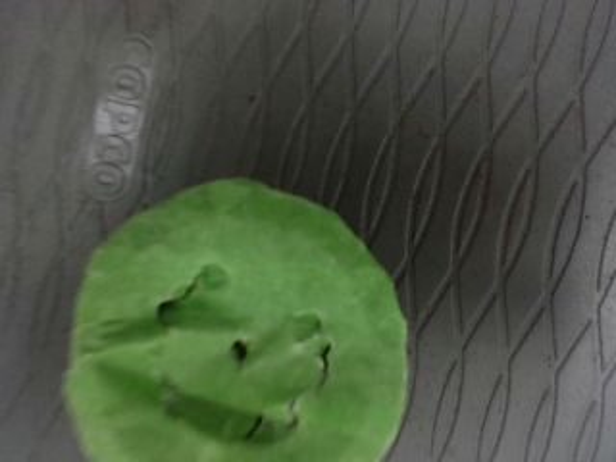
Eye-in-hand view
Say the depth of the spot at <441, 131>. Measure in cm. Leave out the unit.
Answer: 12.8
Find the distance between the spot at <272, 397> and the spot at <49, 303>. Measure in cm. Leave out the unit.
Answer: 6.6
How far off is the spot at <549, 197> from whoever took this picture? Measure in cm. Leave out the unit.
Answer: 12.6
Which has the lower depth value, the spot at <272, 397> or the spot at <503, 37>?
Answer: spot at <272, 397>
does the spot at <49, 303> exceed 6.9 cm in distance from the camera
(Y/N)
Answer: Y.
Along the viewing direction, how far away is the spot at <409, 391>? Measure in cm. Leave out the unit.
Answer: 12.8
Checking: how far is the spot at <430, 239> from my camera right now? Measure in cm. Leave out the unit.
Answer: 12.8
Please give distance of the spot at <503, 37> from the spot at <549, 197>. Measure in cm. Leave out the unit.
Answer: 3.6
